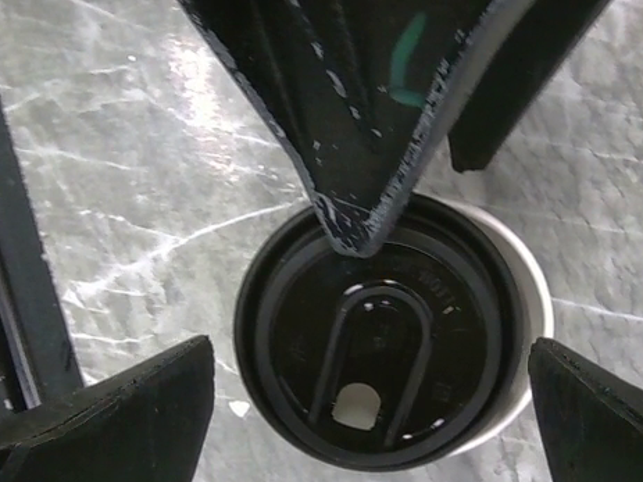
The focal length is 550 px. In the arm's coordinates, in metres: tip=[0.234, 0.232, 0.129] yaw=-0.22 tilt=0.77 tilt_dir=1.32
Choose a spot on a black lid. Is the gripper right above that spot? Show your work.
Black lid: pixel (410, 328)
Spot straight below the gripper: (371, 344)
Gap right in the picture ~ 0.011 m
Gap up in the picture ~ 0.005 m
Picture right, in the arm's axes = (cos(yaw), sin(yaw)) = (cos(-0.22), sin(-0.22)) = (0.976, -0.218)
Picture up, in the arm's axes = (-sin(yaw), cos(yaw)) = (0.218, 0.976)
Move = gap right * picture right + gap up * picture up = 0.011 * (0.976, -0.218) + 0.005 * (0.218, 0.976) = (0.012, 0.002) m
Goal = tip + move = (0.234, 0.232) + (0.012, 0.002) = (0.246, 0.234) m
Length of the move = sqrt(0.012**2 + 0.002**2) = 0.012 m
Lined up (within 0.02 m)? 0.012 < 0.02, so yes
